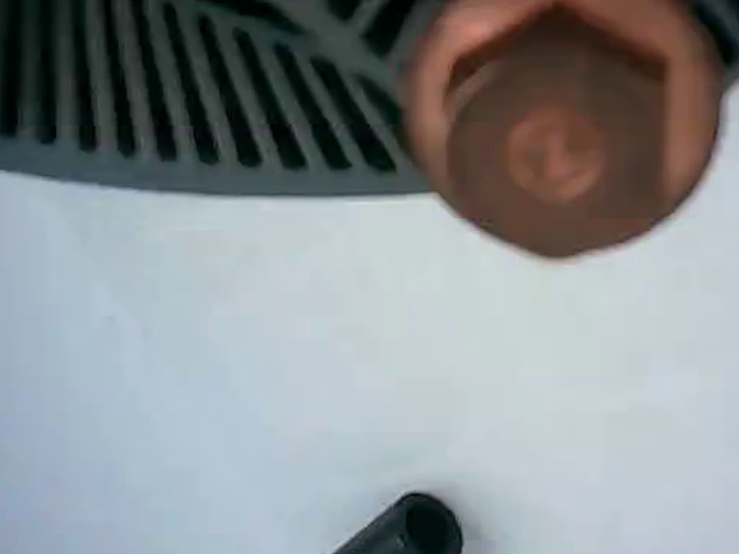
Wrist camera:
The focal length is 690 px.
From where this photo was taken, how far away is the spot at (399, 471) (mm)? Roughly is fine. Digits only.
180
what's the real distance the spot at (399, 471) to the spot at (110, 424)
Give it in mm. Roughly is fine. Digits only.
109
How far off is the spot at (150, 487) from whoever took this picture (mm)? Roughly is fine. Digits only.
231
What's the distance between the spot at (235, 542) and the spot at (35, 284) (mm)? Roughly is fine. Digits only.
107
Can you see whether the spot at (69, 480) or the spot at (235, 542) is farther from the camera?
spot at (69, 480)
What's the camera's distance to the spot at (35, 284) (mm)? Roughly is fine. Digits only.
227
what is distance between the spot at (150, 487) and the spot at (263, 503)
Give it in mm. Roughly is fine. Digits only.
58
